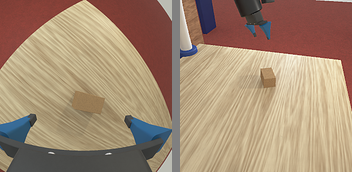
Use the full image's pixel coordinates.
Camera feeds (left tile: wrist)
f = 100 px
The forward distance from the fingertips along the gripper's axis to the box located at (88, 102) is 11 cm.
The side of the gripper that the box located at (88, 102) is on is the right.
